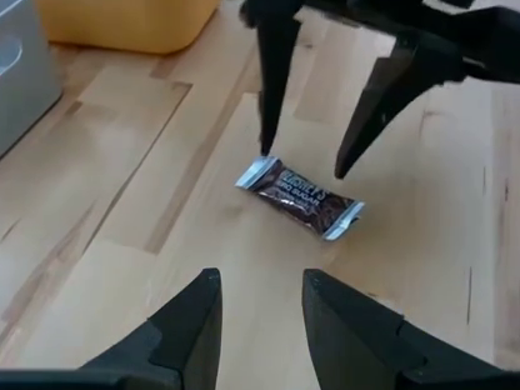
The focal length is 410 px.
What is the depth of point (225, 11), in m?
0.394
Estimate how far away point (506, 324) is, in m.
0.196
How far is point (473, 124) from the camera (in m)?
0.278
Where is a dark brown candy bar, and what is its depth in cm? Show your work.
Location: (326, 211)
Endpoints: (247, 170), (349, 223)
Size in pixels = sqrt((349 - 247)^2 + (223 - 170)^2) = 115 px
Real size ≈ 7.3 cm
Depth = focal length * real size / size in pixels = 410 * 7.3 / 115 = 26.0 cm
